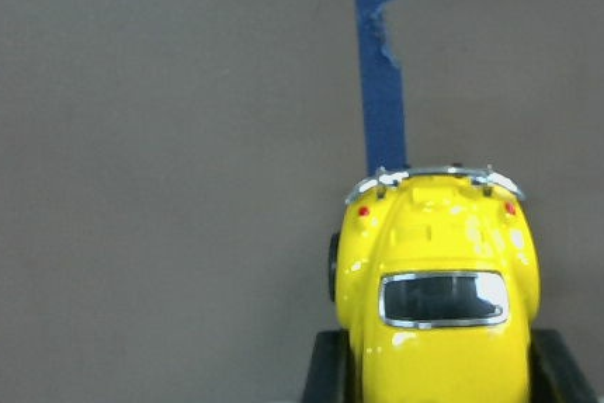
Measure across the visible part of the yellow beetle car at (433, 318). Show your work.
Real size ~ 4.2 cm
Edge pixels: (339, 318), (533, 318)
Size in pixels = 533 - 339 = 194 px
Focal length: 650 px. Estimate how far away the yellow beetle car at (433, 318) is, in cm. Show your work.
Distance from the camera = focal length * real size / size in pixels = 650 * 4.2 / 194 = 14.1 cm
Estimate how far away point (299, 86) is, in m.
0.159
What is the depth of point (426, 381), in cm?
12.8
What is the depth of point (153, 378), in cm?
17.1
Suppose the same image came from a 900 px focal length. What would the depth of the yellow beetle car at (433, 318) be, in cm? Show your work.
Distance from the camera = focal length * real size / size in pixels = 900 * 4.2 / 194 = 19.5 cm
